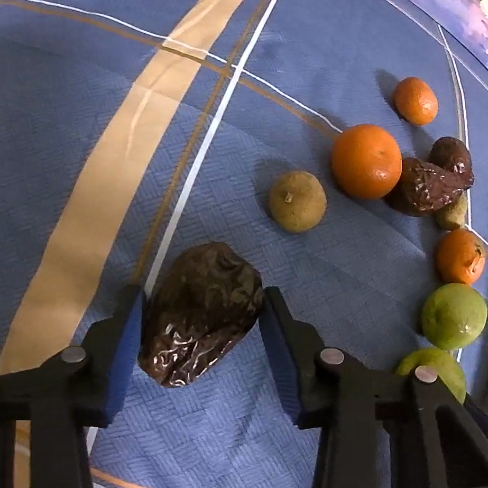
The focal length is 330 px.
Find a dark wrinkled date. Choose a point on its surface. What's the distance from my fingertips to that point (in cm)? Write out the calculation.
Where the fingertips would meet: pixel (197, 292), depth ≈ 13.1 cm
Dark wrinkled date: pixel (209, 300), depth ≈ 10.3 cm
Ahead = object depth − fingertip depth = 10.3 − 13.1 = -2.8 cm
Right of the fingertips ≈ 0.4 cm
Down from the fingertips ≈ -0.5 cm
Straight-line distance = √(ahead² + right² + down²) = √((-2.8)² + 0.4² + (-0.5)²) = 2.9 cm
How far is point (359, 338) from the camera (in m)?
0.136
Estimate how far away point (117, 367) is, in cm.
7.7
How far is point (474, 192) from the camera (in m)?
0.191
